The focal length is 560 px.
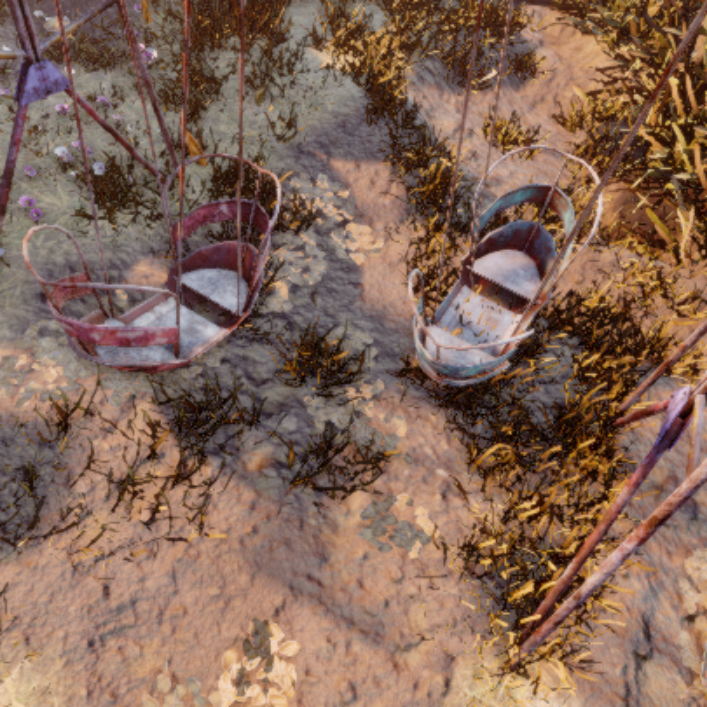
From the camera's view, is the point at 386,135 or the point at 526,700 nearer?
the point at 526,700

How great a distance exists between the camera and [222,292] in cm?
609

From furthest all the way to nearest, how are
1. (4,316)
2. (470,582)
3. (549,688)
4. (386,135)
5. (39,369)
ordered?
(386,135), (4,316), (39,369), (470,582), (549,688)

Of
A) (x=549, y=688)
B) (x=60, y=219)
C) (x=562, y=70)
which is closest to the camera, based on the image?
(x=549, y=688)

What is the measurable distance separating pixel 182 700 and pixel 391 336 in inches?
165

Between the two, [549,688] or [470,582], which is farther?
[470,582]

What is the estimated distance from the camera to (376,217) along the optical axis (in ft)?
26.0

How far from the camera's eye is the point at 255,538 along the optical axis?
462cm

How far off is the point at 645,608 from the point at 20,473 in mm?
5415

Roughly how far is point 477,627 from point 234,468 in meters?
2.53

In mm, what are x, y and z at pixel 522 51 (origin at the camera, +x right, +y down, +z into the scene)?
(3248, -5635, 11525)

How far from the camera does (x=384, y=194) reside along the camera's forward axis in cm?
811

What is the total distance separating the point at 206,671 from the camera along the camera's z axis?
4.11 meters

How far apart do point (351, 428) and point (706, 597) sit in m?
3.70

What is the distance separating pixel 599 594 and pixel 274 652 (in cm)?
260

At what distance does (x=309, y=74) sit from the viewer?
9.41 m

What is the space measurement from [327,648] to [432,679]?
0.83 meters

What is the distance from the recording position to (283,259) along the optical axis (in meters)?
7.18

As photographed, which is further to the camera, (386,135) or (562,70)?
(562,70)

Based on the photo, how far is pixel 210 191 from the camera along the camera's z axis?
7418 millimetres

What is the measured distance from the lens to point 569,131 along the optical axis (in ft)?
33.6

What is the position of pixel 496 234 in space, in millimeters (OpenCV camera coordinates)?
(1588, -1261, 6382)

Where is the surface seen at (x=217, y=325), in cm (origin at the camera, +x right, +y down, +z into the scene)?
(-145, -26, 611)
